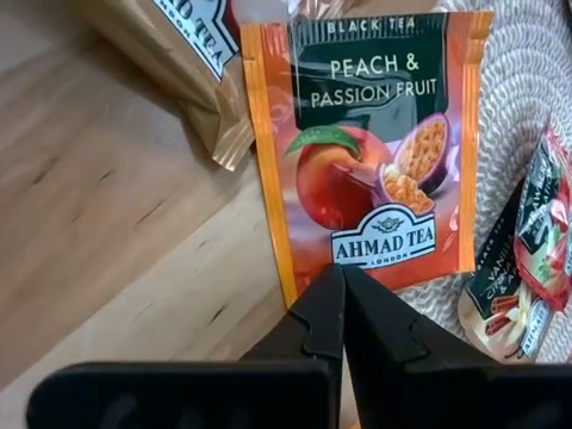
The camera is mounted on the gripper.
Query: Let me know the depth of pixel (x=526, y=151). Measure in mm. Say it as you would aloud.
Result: One hundred fifty-one millimetres
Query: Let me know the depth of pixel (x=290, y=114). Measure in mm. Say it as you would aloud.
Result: Ninety-four millimetres
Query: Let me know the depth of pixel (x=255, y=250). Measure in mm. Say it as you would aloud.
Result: Ninety-eight millimetres
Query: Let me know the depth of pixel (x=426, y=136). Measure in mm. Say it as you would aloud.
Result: One hundred three millimetres
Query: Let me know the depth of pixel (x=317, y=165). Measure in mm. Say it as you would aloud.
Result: Ninety-eight millimetres
